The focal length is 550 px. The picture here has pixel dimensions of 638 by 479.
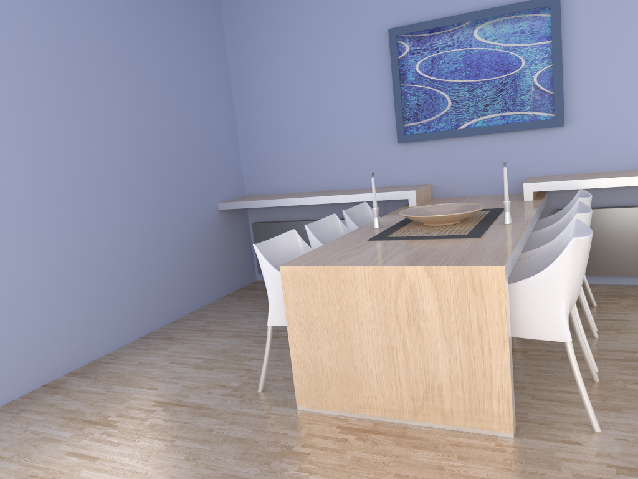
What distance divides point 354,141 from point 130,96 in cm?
185

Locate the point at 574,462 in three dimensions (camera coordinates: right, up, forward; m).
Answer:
(0.94, -0.82, 2.04)

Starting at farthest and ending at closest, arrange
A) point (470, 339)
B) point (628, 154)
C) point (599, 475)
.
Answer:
point (628, 154), point (470, 339), point (599, 475)

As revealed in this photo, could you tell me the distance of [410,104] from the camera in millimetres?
4429

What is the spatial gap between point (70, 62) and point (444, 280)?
2837mm

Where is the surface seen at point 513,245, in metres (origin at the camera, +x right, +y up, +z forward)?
(0.87, -0.03, 2.46)

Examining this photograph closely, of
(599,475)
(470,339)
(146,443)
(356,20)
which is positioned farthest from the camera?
(356,20)

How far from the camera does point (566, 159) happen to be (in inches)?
161

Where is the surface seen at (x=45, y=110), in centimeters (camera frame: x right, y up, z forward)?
(-169, 80, 342)

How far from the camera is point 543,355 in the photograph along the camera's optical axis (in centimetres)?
300

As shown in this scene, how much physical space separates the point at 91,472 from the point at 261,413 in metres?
0.78

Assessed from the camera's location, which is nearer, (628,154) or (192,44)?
(628,154)

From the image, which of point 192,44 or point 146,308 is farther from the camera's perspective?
point 192,44

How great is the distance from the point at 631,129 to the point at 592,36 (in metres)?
0.70

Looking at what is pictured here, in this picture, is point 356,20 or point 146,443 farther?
point 356,20

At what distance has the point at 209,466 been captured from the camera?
2280 mm

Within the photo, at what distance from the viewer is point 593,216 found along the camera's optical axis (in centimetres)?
400

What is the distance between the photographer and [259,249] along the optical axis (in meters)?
2.90

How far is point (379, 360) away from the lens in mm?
2438

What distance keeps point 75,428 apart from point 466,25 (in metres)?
3.70

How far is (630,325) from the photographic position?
3282 millimetres

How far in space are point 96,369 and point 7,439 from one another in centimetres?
84

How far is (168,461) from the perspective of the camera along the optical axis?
235 centimetres
